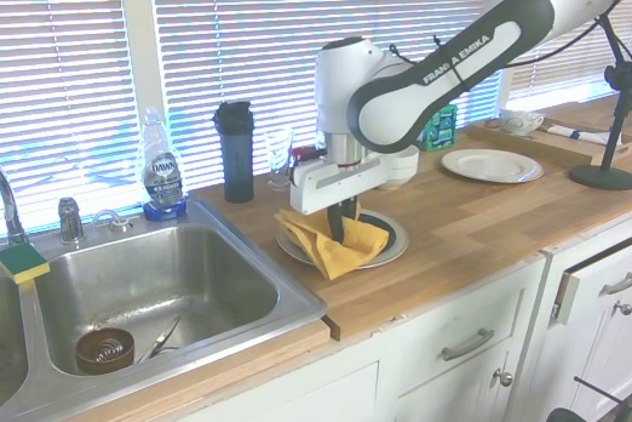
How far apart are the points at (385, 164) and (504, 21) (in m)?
0.335
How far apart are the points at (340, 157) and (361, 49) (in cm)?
16.3
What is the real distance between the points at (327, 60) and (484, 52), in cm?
22.0
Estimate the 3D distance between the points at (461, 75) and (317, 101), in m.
0.227
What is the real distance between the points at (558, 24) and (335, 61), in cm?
27.4
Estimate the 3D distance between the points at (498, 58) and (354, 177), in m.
0.307
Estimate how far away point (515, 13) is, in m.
0.534
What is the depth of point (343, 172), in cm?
79.8
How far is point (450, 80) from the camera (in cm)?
57.9
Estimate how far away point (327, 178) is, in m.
0.783
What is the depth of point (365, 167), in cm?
82.2
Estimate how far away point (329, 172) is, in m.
0.778
